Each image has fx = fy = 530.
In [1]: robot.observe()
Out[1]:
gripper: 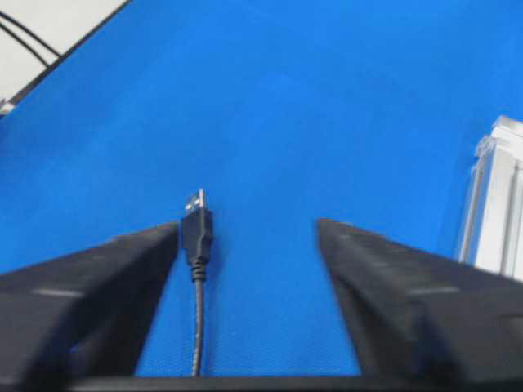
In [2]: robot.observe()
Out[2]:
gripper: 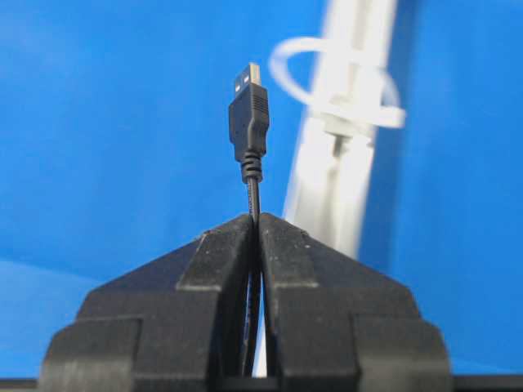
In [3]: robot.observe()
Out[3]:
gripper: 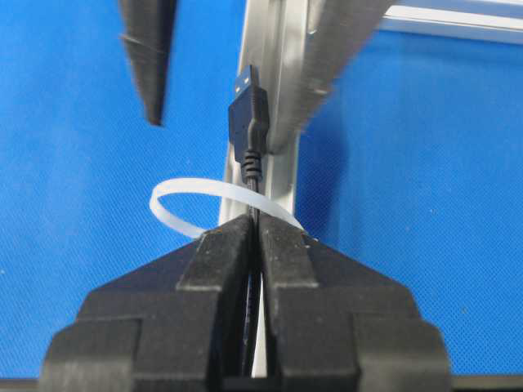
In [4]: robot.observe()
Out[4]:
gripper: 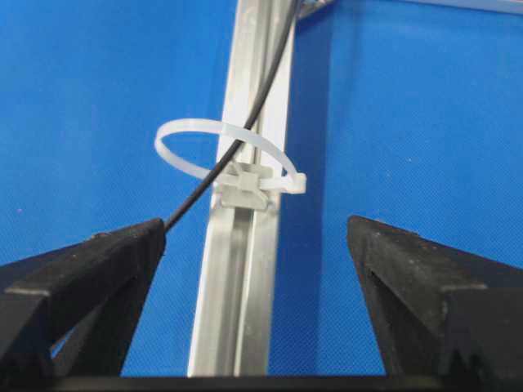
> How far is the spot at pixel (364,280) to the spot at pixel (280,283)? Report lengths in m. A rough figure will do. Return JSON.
{"result_m": 0.10}
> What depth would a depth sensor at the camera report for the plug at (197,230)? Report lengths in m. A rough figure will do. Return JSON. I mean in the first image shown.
{"result_m": 0.25}
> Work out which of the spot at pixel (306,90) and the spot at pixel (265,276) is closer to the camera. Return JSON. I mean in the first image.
{"result": "spot at pixel (265,276)"}
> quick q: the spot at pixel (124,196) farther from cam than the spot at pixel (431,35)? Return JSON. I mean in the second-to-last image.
{"result": false}
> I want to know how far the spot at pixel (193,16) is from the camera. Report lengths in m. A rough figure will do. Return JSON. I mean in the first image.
{"result_m": 0.37}
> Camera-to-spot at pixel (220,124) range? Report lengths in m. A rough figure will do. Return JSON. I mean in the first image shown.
{"result_m": 0.31}
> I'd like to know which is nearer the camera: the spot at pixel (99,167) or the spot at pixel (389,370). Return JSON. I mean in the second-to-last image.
{"result": "spot at pixel (389,370)"}
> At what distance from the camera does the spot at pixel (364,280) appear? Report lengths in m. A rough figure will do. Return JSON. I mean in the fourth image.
{"result_m": 0.14}
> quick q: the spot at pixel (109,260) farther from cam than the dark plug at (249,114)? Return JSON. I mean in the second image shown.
{"result": true}
